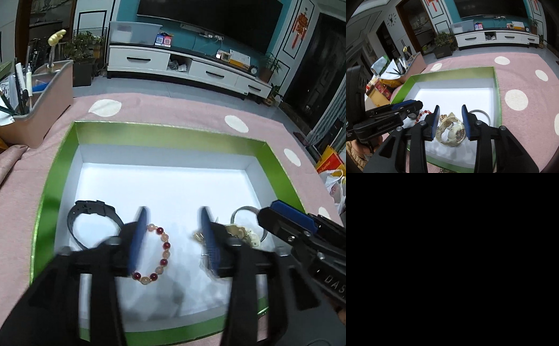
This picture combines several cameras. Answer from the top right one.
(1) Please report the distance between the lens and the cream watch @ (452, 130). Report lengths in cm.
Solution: 12.8 centimetres.
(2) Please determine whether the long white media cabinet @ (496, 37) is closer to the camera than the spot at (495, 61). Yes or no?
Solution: No.
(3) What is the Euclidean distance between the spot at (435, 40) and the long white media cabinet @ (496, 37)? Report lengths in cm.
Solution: I'd say 132.2 centimetres.
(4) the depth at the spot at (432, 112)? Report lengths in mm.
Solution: 221 millimetres from the camera.
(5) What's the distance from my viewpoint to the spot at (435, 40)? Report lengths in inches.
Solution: About 64.7 inches.
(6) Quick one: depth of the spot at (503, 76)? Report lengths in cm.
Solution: I'd say 23.1 centimetres.
